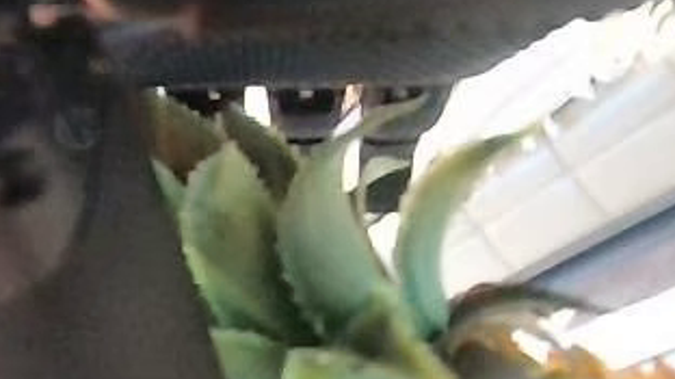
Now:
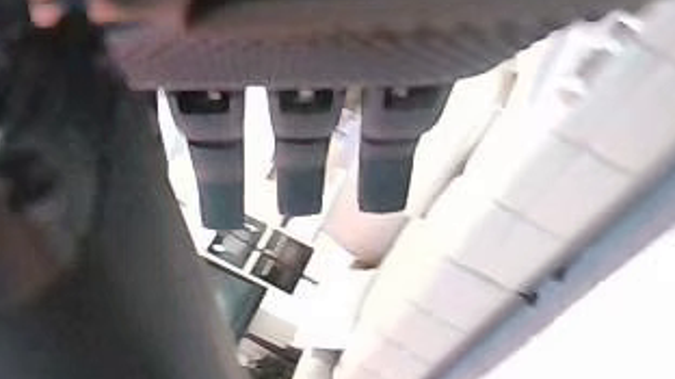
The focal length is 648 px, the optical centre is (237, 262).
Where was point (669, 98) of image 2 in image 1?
[558, 205]
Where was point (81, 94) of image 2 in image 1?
on the gripper
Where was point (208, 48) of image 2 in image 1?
on the gripper
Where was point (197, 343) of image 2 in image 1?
on the gripper
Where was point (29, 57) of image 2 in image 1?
on the gripper
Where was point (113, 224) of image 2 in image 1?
on the gripper
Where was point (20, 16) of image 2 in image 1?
on the gripper
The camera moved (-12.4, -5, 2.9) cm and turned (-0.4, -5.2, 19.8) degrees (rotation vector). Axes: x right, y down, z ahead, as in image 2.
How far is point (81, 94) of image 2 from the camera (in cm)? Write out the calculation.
In image 1: it moves with the camera, so can't triangulate
Depth by eye: about 5.9 cm
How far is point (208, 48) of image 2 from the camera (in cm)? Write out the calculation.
In image 1: it moves with the camera, so can't triangulate
Depth by eye: about 7.5 cm
